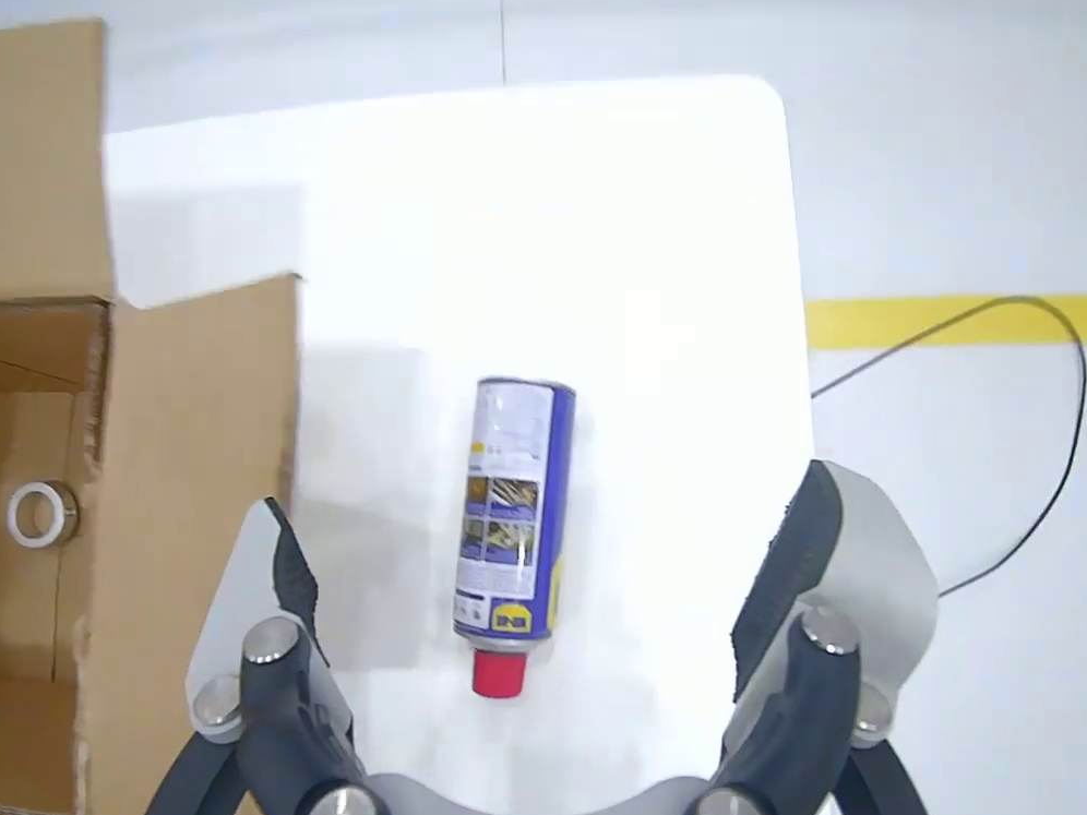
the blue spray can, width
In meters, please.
Probably around 0.060 metres.
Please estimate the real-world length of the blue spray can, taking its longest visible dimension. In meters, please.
I make the blue spray can about 0.191 metres.
